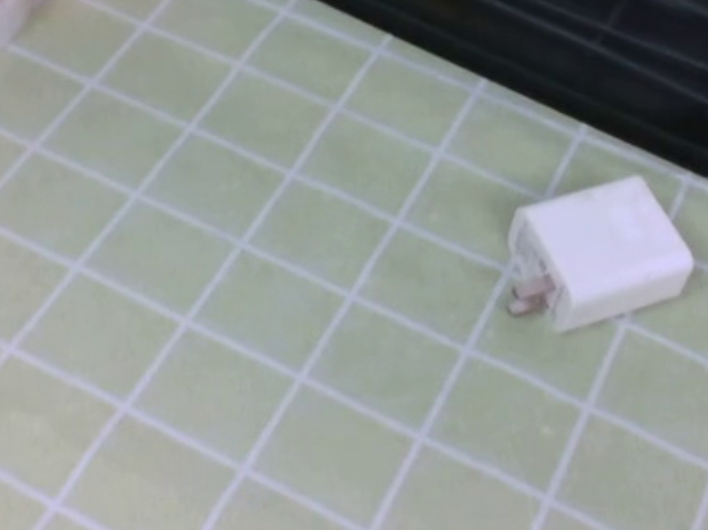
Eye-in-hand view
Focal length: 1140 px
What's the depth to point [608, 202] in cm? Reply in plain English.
Somewhere near 45.1 centimeters.
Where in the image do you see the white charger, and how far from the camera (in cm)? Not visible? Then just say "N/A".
[601, 255], 43.7 centimeters
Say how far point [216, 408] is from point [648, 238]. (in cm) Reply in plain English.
It's about 17.7 centimeters.
